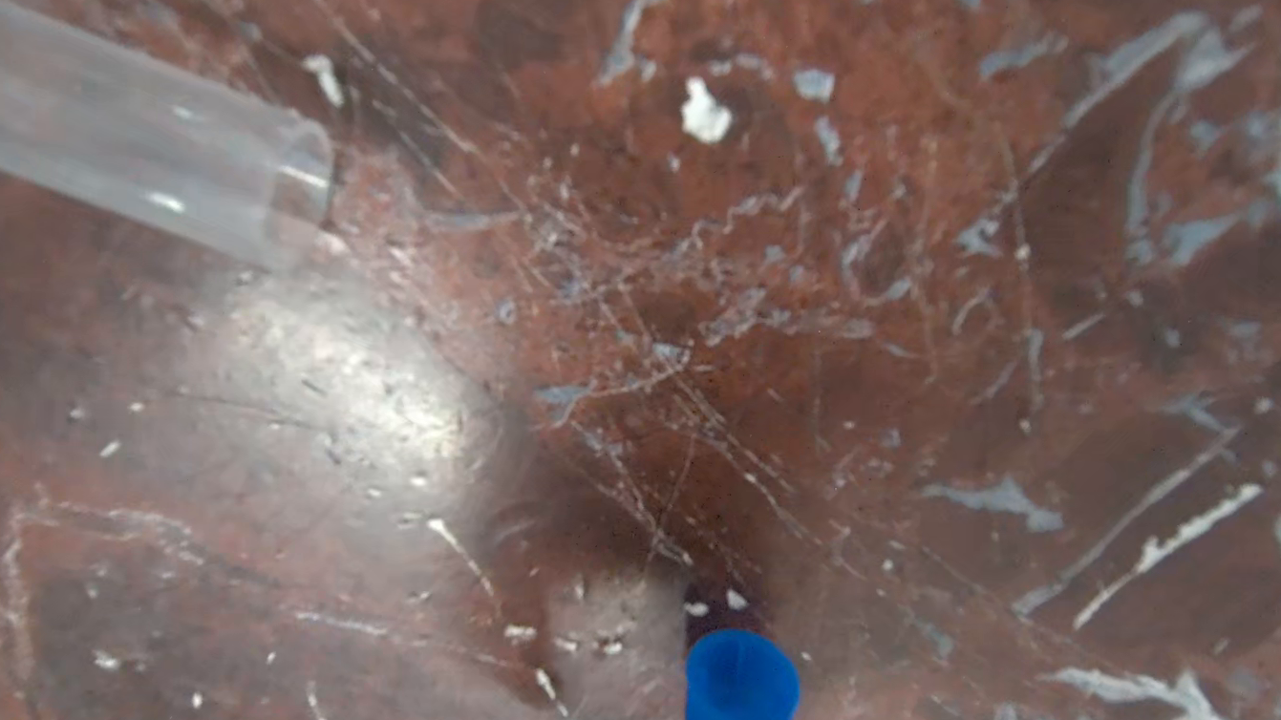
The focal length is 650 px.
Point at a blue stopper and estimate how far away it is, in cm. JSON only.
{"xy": [737, 668], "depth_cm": 9.5}
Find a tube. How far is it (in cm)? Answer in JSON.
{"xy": [100, 156], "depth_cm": 7.3}
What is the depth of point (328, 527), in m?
0.092
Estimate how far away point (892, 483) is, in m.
0.092
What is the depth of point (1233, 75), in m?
0.074
